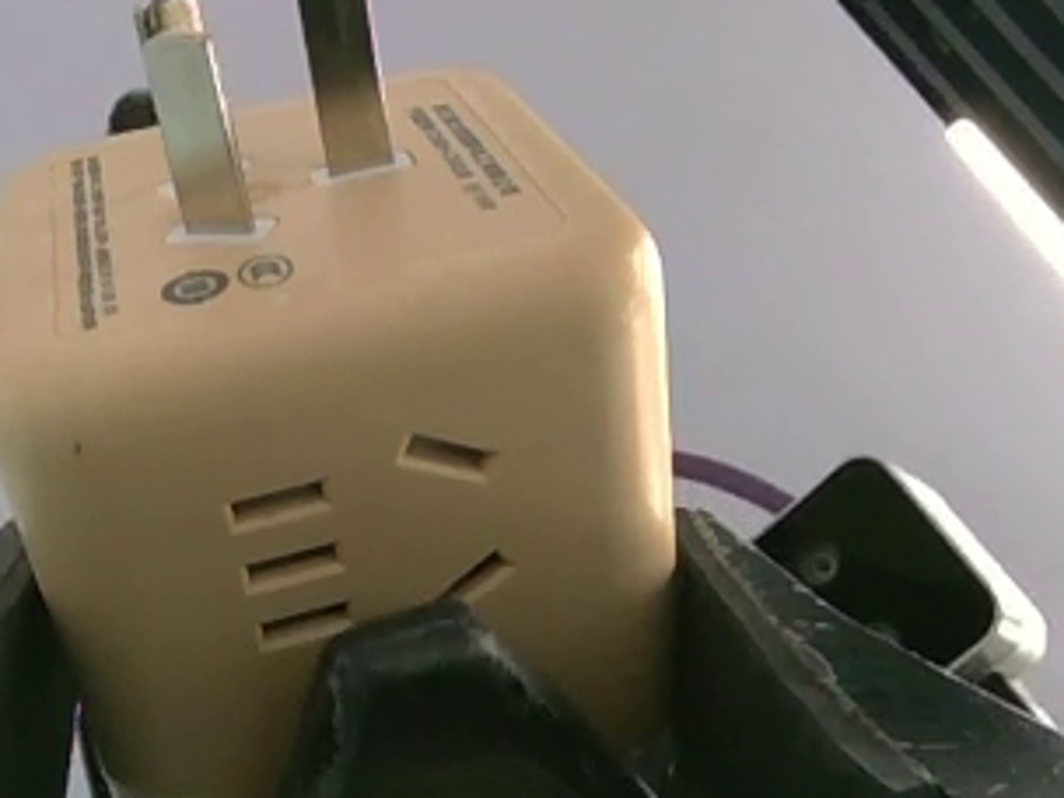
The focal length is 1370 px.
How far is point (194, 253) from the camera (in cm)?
11.8
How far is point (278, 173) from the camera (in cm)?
12.9
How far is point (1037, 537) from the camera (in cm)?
89.9
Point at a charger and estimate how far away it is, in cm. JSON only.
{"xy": [327, 369], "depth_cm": 10.8}
